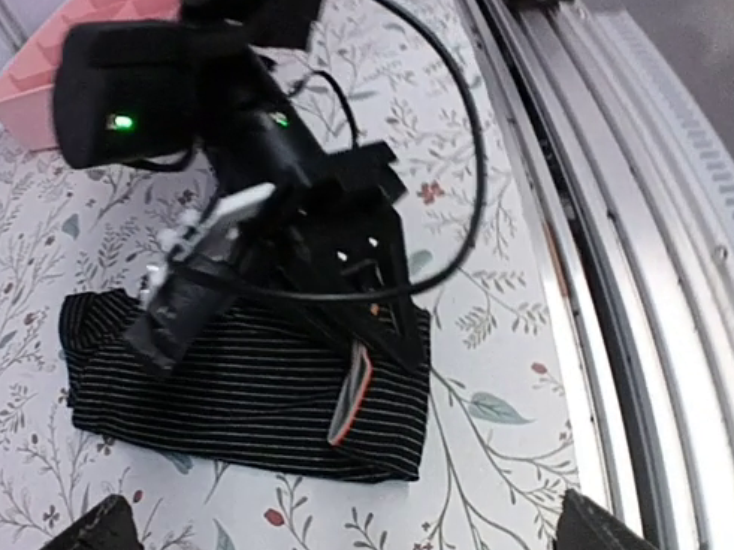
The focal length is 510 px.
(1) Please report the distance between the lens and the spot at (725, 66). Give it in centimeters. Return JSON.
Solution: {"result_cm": 34.9}
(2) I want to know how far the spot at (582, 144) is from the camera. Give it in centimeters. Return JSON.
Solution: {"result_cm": 33.1}
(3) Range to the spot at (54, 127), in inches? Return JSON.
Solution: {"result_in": 8.4}
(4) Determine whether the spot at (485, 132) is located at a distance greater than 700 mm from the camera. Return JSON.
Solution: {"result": false}
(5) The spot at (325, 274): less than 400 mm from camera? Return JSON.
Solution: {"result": true}
